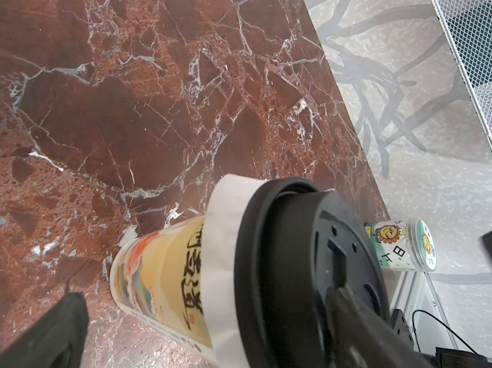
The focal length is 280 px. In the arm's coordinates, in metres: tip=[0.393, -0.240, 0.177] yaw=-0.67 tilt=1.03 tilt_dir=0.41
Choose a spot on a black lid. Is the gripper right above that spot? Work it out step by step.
Black lid: at (284, 287)
Where the gripper would land: (206, 305)
Gap right in the picture ~ 0.013 m
Gap up in the picture ~ 0.006 m
Picture right, in the arm's axes = (cos(yaw), sin(yaw)) = (cos(-0.67), sin(-0.67)) = (0.784, -0.621)
Picture up, in the arm's axes = (-sin(yaw), cos(yaw)) = (0.621, 0.784)
Move = gap right * picture right + gap up * picture up = 0.013 * (0.784, -0.621) + 0.006 * (0.621, 0.784) = (0.014, -0.003) m
Target = tip + move = (0.393, -0.240) + (0.014, -0.003) = (0.407, -0.243) m
Length of the move = sqrt(0.014**2 + (-0.003)**2) = 0.014 m
Lined up (within 0.02 m)? 0.014 < 0.02, so yes
